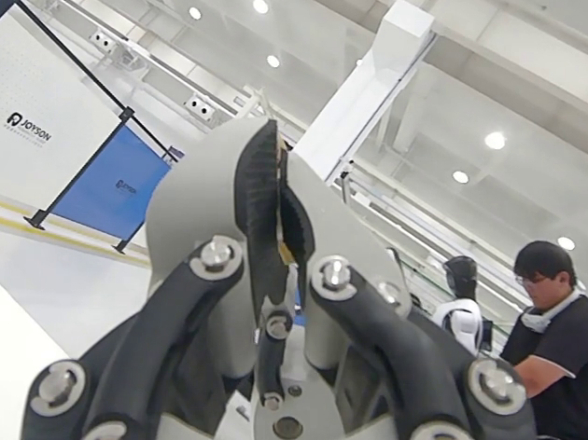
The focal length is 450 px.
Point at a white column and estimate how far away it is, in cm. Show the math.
Position in the image: (393, 59)
Edge pixels: (348, 77), (389, 105)
Size in pixels = √((389 − 348)² + (105 − 77)²) = 50 px
Physical size ≈ 77.8 cm
Distance from the camera = focal length × physical size / size in pixels = 450 × 77.8 / 50 = 700.2 cm
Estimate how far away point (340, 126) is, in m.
6.72
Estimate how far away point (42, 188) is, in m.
3.25
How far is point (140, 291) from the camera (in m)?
3.75
